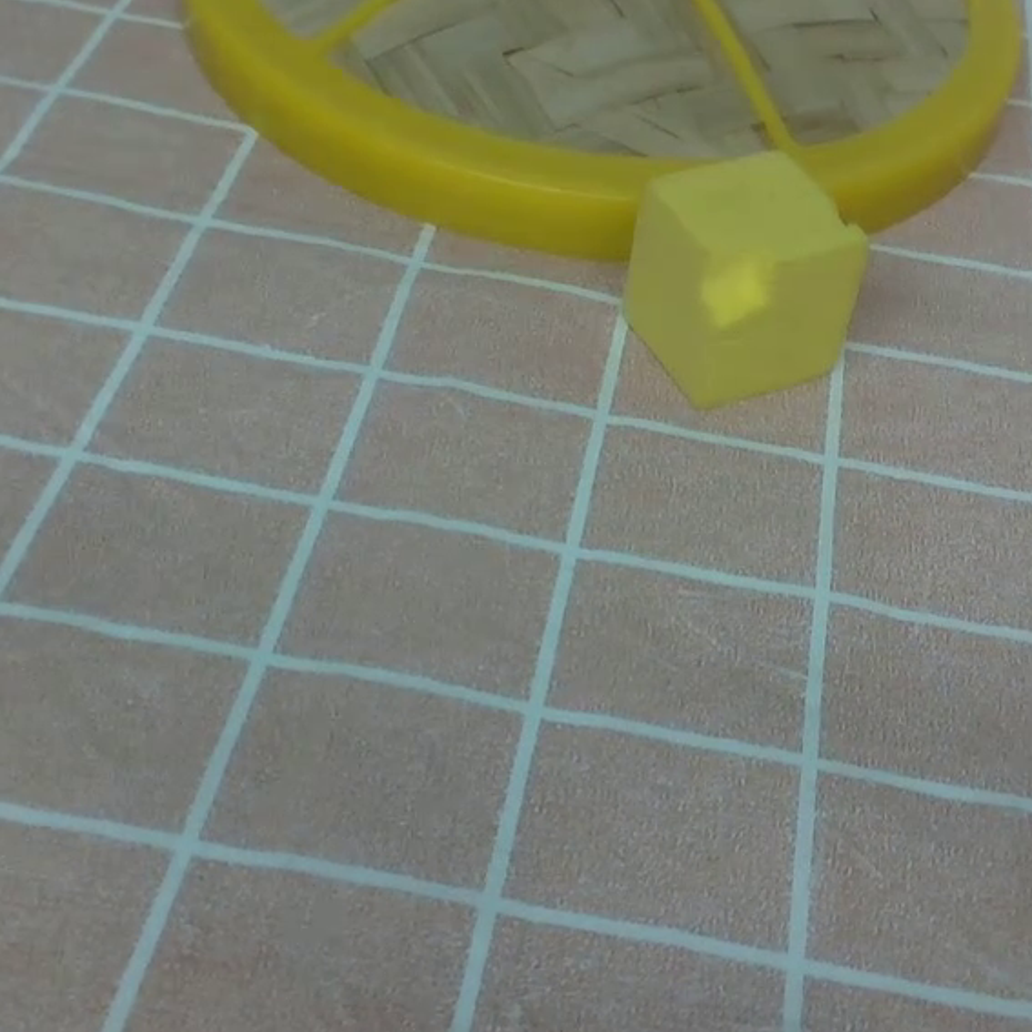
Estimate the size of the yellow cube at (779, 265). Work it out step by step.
True size: about 5.8 cm
Endpoints: (624, 309), (864, 241)
Size in pixels = sqrt((864 - 624)^2 + (309 - 241)^2) = 249 px
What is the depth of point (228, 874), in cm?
26.7
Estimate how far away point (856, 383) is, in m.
0.388
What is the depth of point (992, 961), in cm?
28.0
